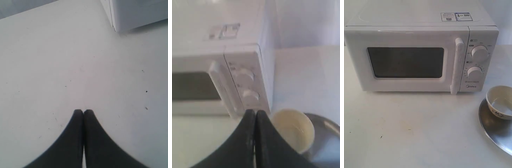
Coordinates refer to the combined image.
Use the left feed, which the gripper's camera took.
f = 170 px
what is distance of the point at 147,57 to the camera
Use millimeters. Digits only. 354
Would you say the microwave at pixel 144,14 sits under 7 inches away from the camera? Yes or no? No.
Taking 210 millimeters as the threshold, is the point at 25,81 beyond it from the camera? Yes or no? Yes.
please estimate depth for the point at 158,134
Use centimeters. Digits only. 23.7
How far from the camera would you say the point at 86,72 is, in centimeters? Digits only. 36.7
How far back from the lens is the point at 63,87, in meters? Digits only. 0.351
